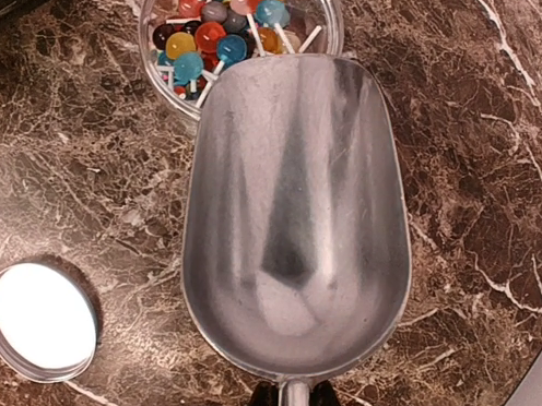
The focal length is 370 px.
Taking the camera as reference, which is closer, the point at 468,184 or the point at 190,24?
the point at 190,24

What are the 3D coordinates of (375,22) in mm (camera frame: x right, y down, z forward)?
(76, -135, 249)

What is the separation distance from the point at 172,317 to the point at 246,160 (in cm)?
16.3

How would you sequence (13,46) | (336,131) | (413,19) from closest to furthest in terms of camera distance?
(336,131) → (13,46) → (413,19)

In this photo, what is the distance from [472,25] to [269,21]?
0.211 metres

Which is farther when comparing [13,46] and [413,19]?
[413,19]

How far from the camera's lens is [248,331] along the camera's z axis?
90mm

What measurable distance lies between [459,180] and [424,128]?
55 millimetres

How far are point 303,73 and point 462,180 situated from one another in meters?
0.215

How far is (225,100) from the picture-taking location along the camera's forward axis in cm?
11.9

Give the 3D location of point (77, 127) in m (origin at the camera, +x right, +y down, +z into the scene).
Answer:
(-0.123, -0.048, 0.213)

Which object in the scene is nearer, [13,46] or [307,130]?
[307,130]

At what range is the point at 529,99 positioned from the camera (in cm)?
29.0

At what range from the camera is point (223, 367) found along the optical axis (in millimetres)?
249

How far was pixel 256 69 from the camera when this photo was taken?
0.123m

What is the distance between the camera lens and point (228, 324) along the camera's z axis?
0.295ft

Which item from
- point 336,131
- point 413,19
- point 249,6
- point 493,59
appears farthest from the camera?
point 493,59

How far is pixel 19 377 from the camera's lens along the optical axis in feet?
0.707

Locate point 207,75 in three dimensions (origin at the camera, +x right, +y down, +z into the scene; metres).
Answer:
(-0.030, -0.059, 0.165)

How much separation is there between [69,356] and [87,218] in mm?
100

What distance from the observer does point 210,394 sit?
0.817 ft

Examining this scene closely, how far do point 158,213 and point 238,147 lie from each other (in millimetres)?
131

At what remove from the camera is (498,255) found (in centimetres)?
29.7
